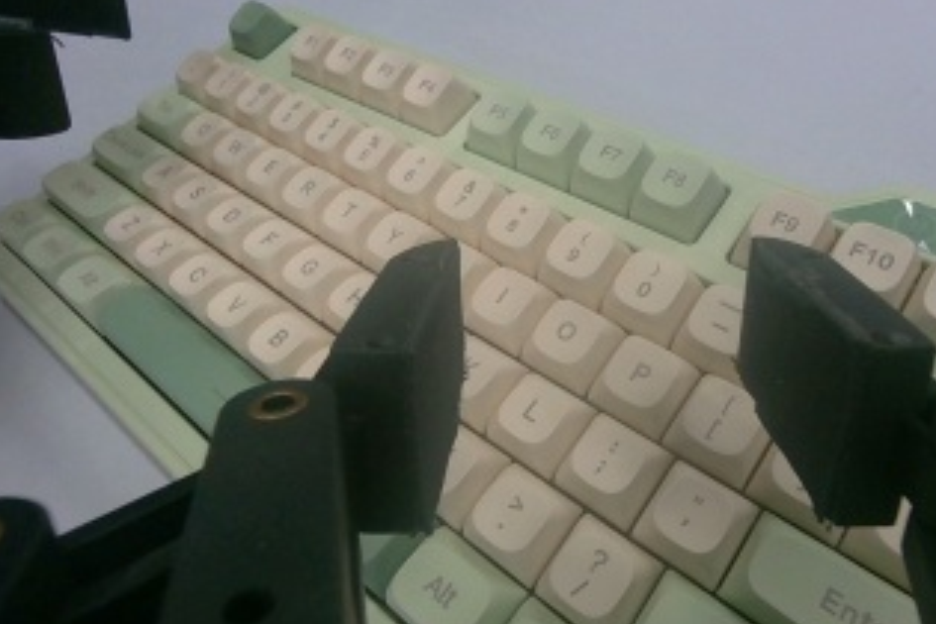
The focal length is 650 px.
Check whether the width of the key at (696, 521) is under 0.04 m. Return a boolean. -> true
